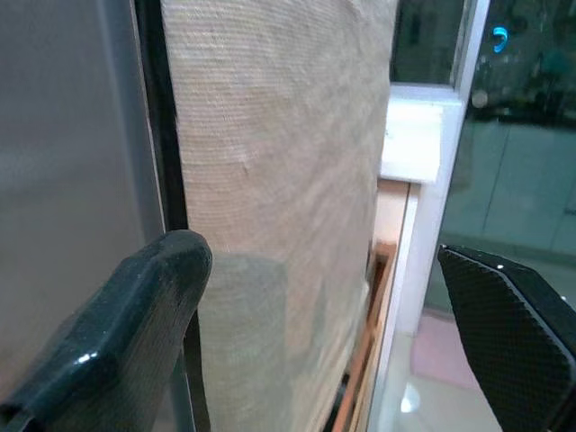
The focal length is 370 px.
Checking: how far is pixel (112,165) from pixel (198,92), in centimeters? Return JSON. -> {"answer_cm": 4.5}
Checking: how far is pixel (464,61) from pixel (251,65), in centimeters? Return JSON. -> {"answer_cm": 106.6}
Checking: how far is pixel (319,316) from pixel (232,229), in centimeters? Return JSON. -> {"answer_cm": 14.0}
Say which is nearer to the lens: pixel (464,61) or pixel (251,65). Return JSON. -> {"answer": "pixel (251,65)"}
Going by depth from the camera, is pixel (232,229) the nearer one relative to pixel (319,316)? Return JSON. -> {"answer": true}
i need the depth for pixel (227,94)
I need it in centimeters. Return JSON. -> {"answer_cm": 11.9}
